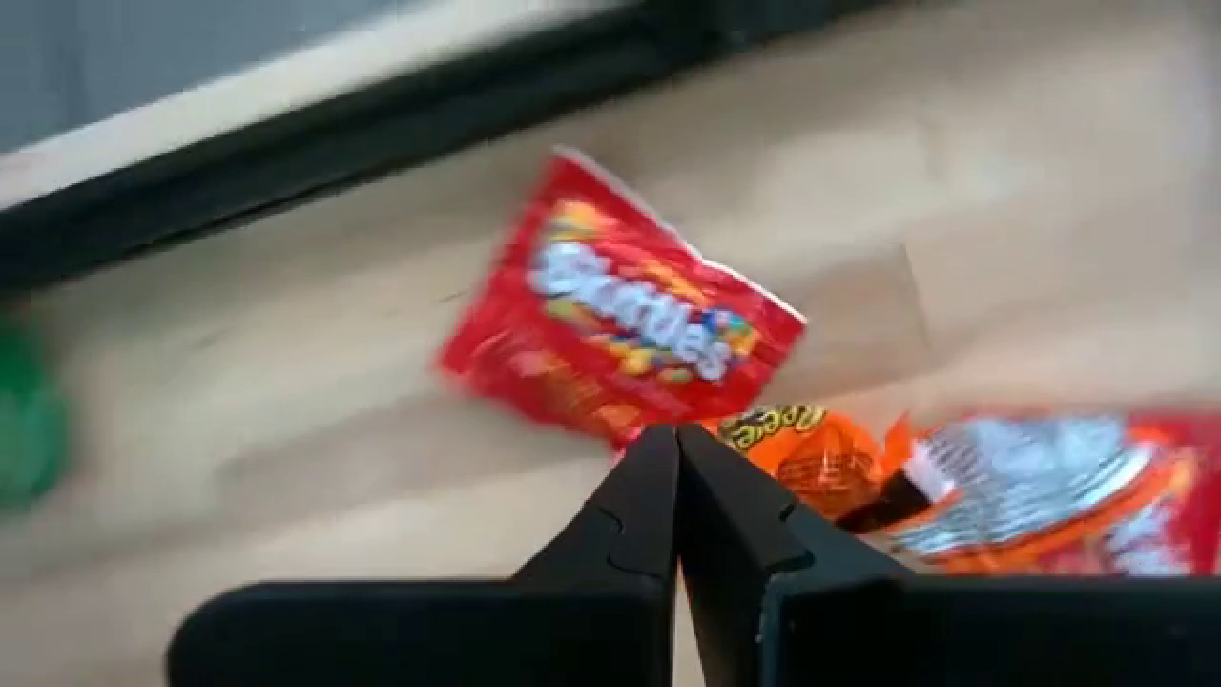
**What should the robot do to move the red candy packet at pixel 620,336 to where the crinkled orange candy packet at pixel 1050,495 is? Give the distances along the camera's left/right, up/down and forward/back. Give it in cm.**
10.7 right; 4.0 down; 1.4 back

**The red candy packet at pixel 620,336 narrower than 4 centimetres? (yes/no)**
no

